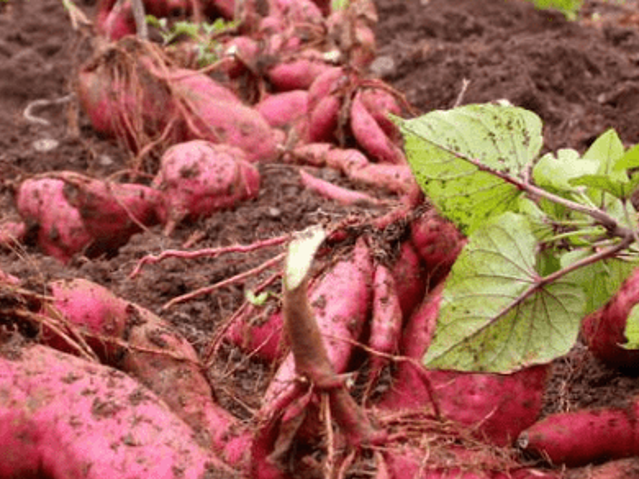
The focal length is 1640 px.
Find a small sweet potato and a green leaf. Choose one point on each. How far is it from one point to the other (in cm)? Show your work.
Small sweet potato: at (141, 353), depth ≈ 99.9 cm
Green leaf: at (503, 305), depth ≈ 94.9 cm
Offset across the image ≈ 21.9 cm
Depth offset = 99.9 − 94.9 = 5.0 cm
Straight-line distance = √(offset across the image² + depth offset²) = √(21.9² + 5.0²) = 22.5 cm
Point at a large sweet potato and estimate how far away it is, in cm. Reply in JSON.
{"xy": [79, 447], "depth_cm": 89.6}
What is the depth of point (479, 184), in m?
0.963
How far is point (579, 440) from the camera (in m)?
0.967
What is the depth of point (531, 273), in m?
0.949
